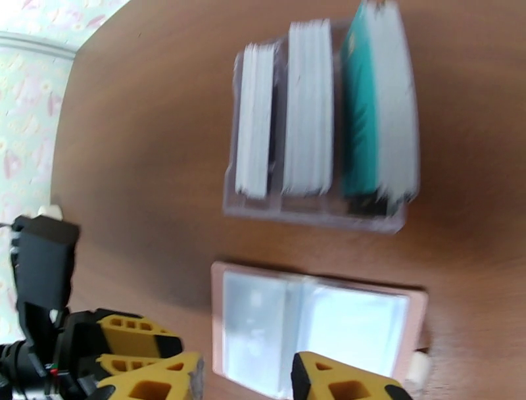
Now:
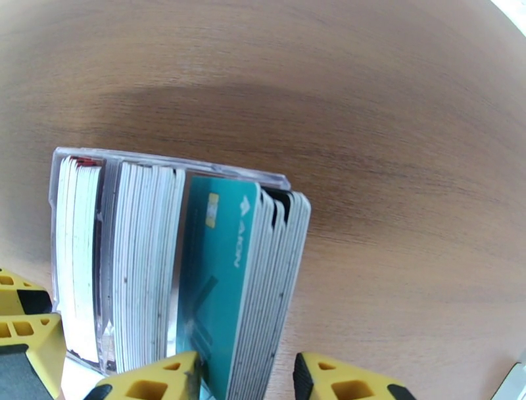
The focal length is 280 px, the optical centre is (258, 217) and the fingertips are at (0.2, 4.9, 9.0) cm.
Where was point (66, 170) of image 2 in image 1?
[249, 53]
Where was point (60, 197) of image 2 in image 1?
[245, 76]
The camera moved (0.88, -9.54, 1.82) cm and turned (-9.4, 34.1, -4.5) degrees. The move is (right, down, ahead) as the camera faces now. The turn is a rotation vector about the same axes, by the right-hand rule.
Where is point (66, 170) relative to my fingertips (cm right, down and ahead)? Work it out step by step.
In image 1: (249, 53)
Lens distortion: too large to triangulate
Estimated depth ≈ 8.1 cm
Right of the camera ≈ -7.0 cm
Down from the camera ≈ -1.7 cm
From the fingertips = (right, down, depth) - fingertips = (-7.0, -1.7, 8.1) - (0.2, 4.9, 9.0) = (-7.2, -6.6, -0.9) cm
Between the fingers? no
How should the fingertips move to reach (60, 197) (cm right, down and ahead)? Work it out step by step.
In image 1: (245, 76)
Lens distortion: too large to triangulate
Estimated depth ≈ 8.3 cm
Right of the camera ≈ -7.4 cm
Down from the camera ≈ -0.7 cm
From the fingertips = (right, down, depth) - fingertips = (-7.4, -0.7, 8.3) - (0.2, 4.9, 9.0) = (-7.6, -5.6, -0.7) cm
Between the fingers? no
